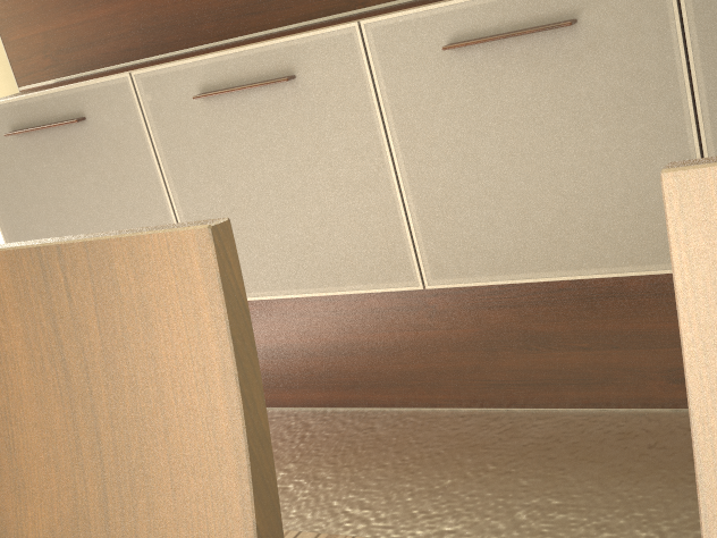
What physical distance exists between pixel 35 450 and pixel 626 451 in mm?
1803

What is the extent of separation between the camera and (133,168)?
2413 millimetres

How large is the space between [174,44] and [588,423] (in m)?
1.43

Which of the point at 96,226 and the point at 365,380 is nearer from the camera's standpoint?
the point at 96,226

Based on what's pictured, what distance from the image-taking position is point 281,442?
273 centimetres

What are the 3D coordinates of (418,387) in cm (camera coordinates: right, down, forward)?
(16, 32, 267)

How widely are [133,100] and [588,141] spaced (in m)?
1.07

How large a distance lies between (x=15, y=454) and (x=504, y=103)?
142 cm

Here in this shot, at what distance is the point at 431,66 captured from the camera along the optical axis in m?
1.93

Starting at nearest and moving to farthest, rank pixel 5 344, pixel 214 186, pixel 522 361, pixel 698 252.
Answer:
1. pixel 698 252
2. pixel 5 344
3. pixel 214 186
4. pixel 522 361

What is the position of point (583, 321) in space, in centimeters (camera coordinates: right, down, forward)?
(53, 12, 236)

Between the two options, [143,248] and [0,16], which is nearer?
[143,248]

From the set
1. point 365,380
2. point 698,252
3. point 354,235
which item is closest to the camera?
point 698,252

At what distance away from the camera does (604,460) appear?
2.19 meters

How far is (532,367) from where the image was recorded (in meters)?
2.47

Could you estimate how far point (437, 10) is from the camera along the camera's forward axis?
189 centimetres

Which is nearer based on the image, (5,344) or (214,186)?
(5,344)

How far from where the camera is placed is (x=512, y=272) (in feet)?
6.59

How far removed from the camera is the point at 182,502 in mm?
546

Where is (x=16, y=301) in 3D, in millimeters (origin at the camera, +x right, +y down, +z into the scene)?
(-197, 19, 594)

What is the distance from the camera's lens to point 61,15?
2809mm

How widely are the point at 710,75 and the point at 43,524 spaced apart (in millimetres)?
1413

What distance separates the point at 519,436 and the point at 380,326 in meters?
0.49
